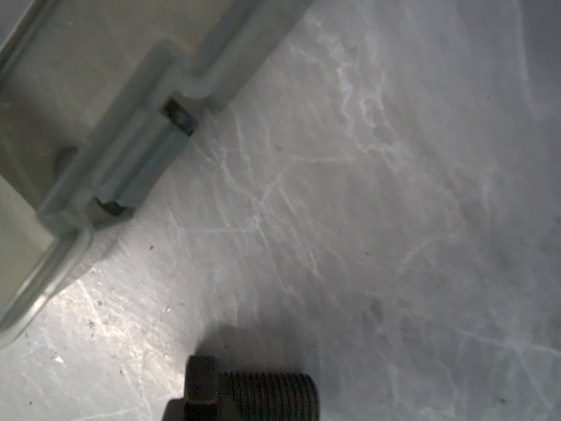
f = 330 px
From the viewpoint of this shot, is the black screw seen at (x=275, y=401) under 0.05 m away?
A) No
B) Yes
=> A
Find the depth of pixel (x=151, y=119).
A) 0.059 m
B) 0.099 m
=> A
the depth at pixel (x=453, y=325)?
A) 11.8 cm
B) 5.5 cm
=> A
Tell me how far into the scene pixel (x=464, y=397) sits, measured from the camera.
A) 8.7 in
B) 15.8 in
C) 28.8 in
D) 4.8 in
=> D
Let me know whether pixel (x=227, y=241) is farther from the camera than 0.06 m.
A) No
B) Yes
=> B
